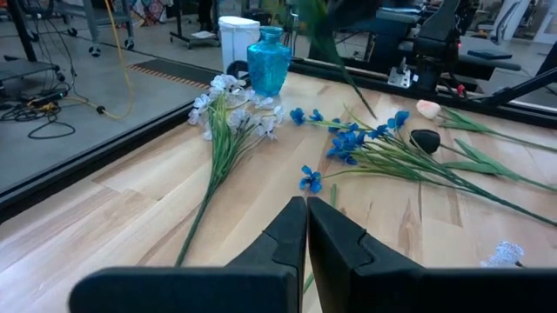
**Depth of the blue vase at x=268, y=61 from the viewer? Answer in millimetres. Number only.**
543

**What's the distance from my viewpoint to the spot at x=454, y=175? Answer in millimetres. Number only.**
383

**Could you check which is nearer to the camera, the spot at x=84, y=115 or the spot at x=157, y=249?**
spot at x=157, y=249

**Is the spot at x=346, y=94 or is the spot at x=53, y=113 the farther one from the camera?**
spot at x=53, y=113

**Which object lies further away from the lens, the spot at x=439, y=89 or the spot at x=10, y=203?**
spot at x=439, y=89

